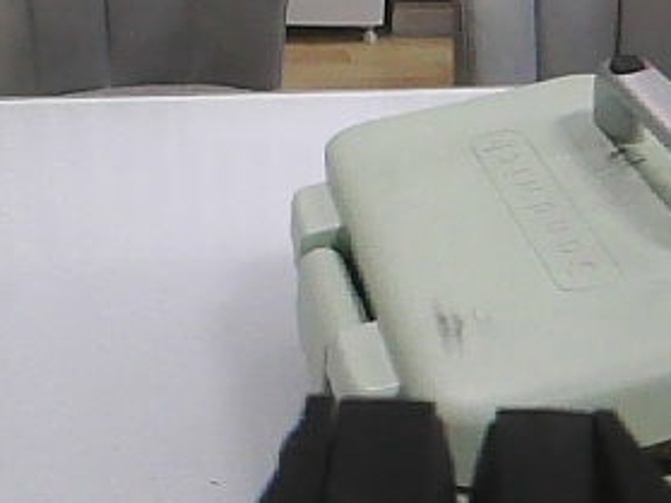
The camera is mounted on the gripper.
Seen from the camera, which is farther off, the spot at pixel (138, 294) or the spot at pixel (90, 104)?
spot at pixel (90, 104)
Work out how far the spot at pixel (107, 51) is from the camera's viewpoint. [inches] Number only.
70.0
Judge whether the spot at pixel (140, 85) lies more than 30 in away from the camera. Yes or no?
yes
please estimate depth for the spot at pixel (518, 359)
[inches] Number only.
16.7
